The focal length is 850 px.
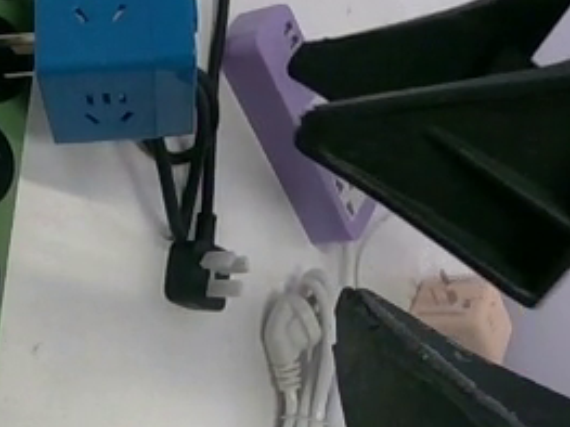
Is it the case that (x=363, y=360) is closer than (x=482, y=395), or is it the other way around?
(x=482, y=395)

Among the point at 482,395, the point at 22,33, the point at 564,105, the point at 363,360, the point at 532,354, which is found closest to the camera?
the point at 482,395

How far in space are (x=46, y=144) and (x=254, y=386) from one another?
0.206m

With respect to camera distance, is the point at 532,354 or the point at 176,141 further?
the point at 532,354

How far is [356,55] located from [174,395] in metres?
0.218

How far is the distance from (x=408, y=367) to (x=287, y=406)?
0.416m

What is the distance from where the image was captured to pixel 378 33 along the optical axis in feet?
1.064

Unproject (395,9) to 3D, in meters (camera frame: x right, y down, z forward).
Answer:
(0.088, -0.168, 0.721)

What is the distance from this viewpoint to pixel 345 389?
0.148 meters

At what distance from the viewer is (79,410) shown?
0.393 meters

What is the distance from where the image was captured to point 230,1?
52.3 centimetres

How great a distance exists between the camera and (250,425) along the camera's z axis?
0.506 m

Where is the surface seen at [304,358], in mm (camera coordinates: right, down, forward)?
(10, 87, 524)

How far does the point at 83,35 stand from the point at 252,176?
238mm

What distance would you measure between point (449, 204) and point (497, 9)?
11.1cm

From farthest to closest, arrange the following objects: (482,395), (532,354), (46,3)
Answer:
(532,354), (46,3), (482,395)

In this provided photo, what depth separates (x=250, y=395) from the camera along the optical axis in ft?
1.666

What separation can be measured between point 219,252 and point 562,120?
0.246 meters

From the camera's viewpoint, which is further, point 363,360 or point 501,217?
point 501,217

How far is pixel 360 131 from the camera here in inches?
9.44

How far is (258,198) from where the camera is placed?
20.91 inches

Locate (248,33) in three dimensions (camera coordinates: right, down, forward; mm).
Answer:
(-23, -107, 506)

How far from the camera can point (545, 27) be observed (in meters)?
0.328
